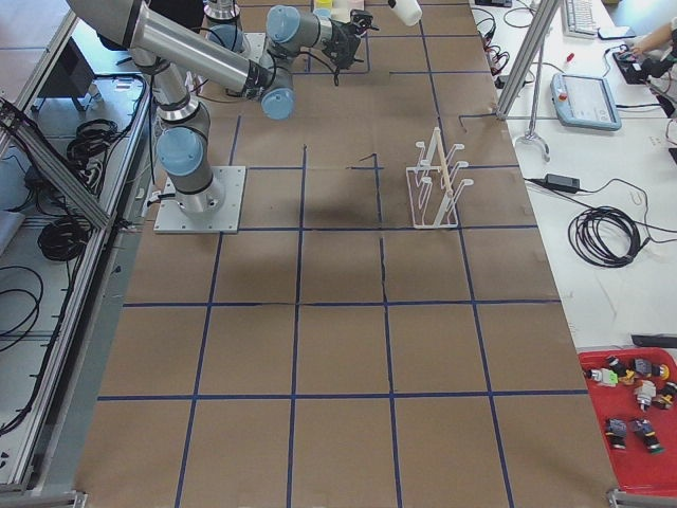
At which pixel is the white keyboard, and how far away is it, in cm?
(577, 21), 176.2 cm
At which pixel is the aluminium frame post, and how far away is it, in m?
(540, 20), 1.101 m
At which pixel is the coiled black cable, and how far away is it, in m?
(603, 236), 1.232 m
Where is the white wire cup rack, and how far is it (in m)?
(434, 193), 1.227 m
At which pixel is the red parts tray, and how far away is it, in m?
(632, 469), 0.920 m
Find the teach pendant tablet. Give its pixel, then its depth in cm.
(581, 101), 151.7 cm
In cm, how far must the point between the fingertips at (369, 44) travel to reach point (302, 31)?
27.2
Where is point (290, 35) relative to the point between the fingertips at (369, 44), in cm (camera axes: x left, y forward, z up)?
20.0, -20.4, -8.4
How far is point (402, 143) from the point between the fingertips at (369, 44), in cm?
35.4
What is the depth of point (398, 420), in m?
0.913
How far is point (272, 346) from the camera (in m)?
1.005
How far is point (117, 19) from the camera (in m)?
0.714
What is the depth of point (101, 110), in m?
2.408
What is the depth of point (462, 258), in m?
1.125
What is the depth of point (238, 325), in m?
1.036
